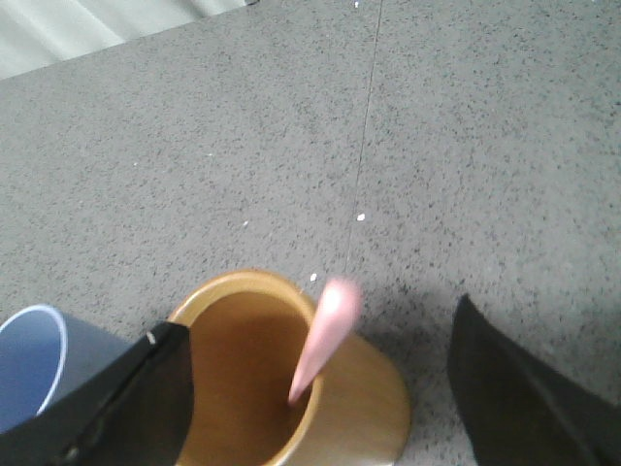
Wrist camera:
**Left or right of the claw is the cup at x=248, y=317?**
left

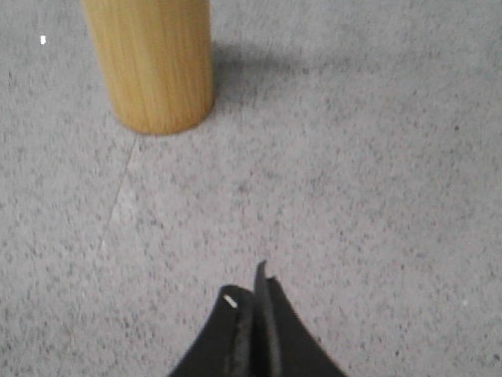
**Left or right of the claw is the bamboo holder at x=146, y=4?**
left

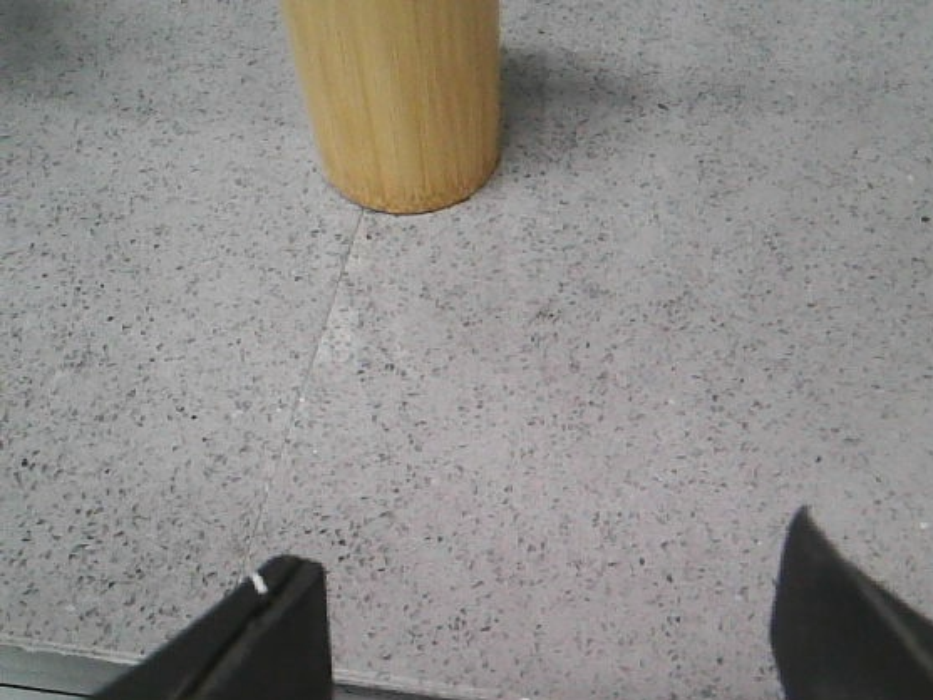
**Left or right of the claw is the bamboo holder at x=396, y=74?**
left

